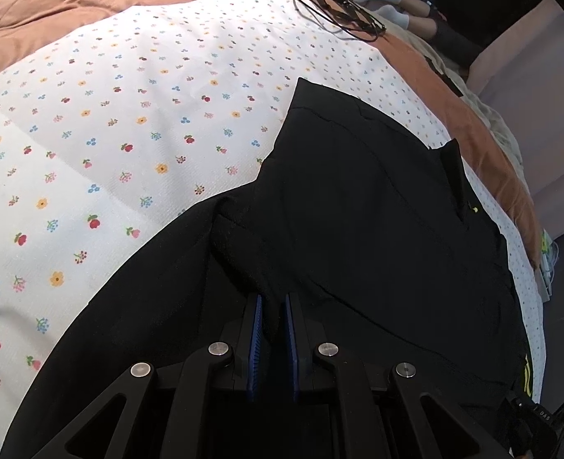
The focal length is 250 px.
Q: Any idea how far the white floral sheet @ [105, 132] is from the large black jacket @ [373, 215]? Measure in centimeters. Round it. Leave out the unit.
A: 19
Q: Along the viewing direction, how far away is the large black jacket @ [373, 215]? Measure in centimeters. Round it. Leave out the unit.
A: 18
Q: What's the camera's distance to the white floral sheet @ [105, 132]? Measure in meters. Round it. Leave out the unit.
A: 0.12
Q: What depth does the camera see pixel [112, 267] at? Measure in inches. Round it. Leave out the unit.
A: 4
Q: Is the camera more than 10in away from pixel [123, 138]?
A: no
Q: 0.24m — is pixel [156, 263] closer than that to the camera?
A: yes
